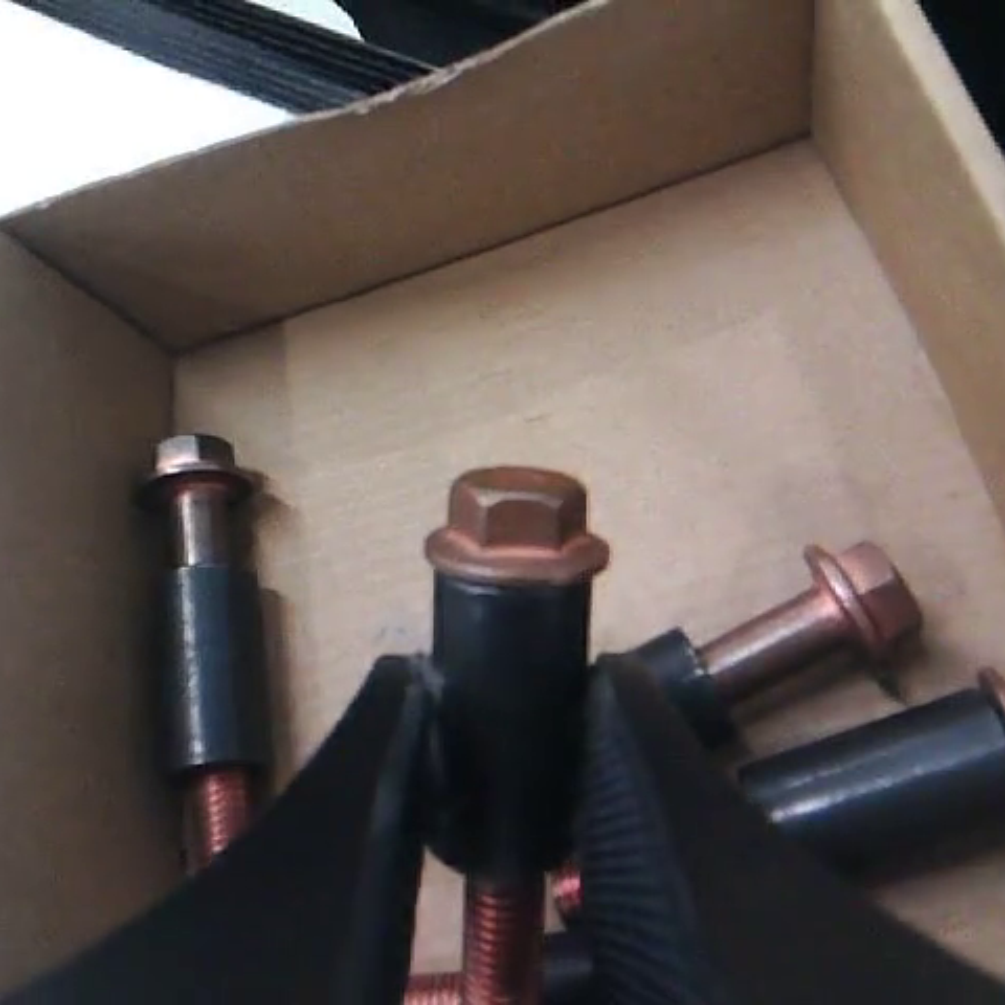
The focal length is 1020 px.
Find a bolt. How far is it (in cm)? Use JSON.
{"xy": [857, 606], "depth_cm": 14.4}
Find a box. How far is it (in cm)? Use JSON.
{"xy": [702, 256], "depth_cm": 18.6}
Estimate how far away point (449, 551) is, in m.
0.107
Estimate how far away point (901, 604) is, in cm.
14.3
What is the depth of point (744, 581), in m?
0.162
